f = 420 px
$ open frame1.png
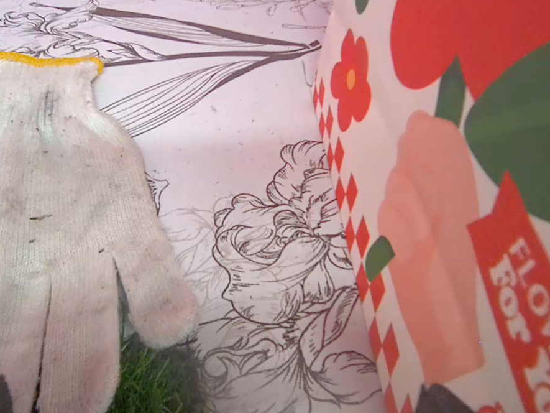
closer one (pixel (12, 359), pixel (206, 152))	Pixel (12, 359).
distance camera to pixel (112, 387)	13.4 cm.
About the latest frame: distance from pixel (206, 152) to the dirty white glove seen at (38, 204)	9.1 cm.
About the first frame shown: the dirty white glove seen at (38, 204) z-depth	18.9 cm.
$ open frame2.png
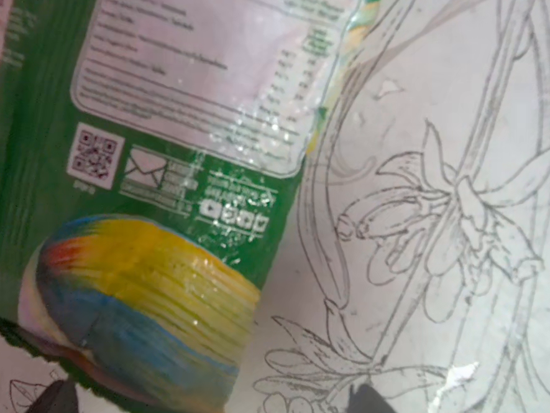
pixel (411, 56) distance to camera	10.7 cm.
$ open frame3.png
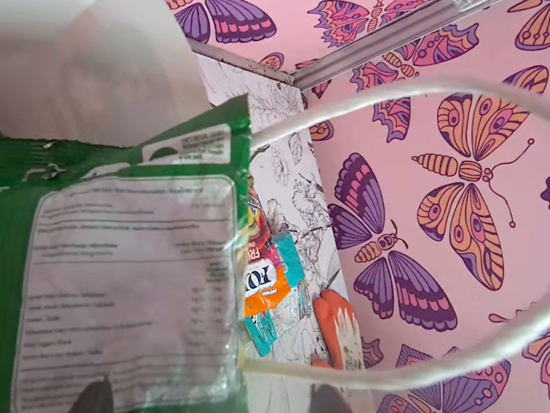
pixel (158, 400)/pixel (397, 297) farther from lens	Pixel (397, 297).
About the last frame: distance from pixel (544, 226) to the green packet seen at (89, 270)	75.6 cm.
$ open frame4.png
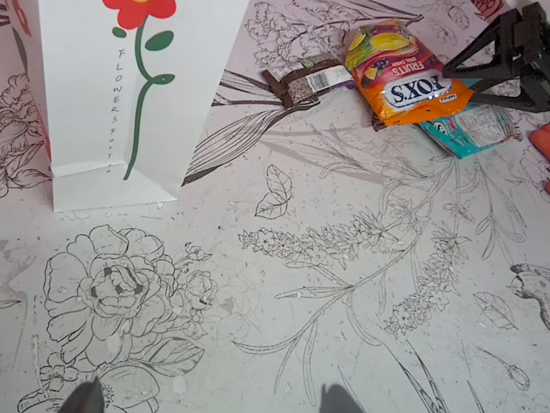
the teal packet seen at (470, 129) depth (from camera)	58.1 cm.
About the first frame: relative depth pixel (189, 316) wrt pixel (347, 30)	-4.8 cm.
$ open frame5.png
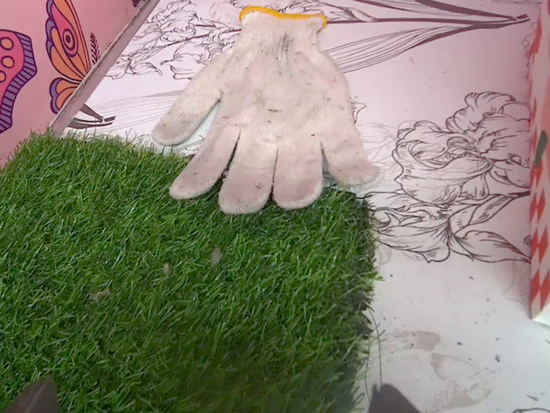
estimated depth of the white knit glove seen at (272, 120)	29.8 cm.
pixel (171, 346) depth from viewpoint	20.6 cm.
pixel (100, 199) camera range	26.4 cm.
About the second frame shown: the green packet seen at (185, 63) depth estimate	9.3 cm.
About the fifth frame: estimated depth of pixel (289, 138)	28.9 cm.
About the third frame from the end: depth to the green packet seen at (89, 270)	10.5 cm.
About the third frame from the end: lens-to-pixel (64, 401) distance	9.6 cm.
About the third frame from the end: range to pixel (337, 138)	87.8 cm.
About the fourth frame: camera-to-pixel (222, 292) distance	36.6 cm.
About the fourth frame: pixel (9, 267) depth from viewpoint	30.2 cm.
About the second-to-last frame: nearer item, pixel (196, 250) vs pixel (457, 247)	Pixel (196, 250).
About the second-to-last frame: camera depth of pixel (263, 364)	35.3 cm.
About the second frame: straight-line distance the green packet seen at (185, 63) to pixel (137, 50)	1.2 cm.
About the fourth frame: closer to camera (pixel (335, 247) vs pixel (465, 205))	Pixel (335, 247).
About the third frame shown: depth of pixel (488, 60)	73.6 cm.
